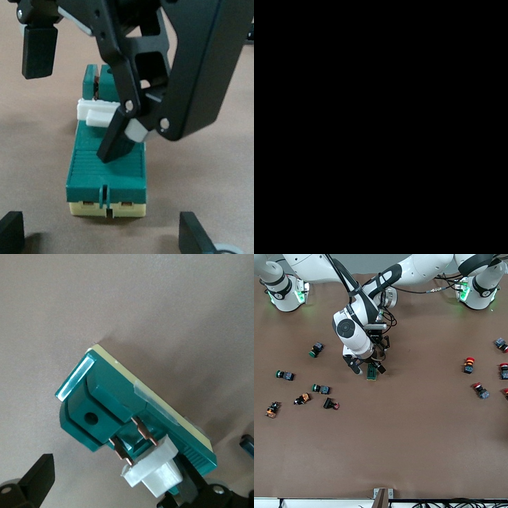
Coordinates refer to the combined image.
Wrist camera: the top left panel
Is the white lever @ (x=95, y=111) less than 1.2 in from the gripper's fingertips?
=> nope
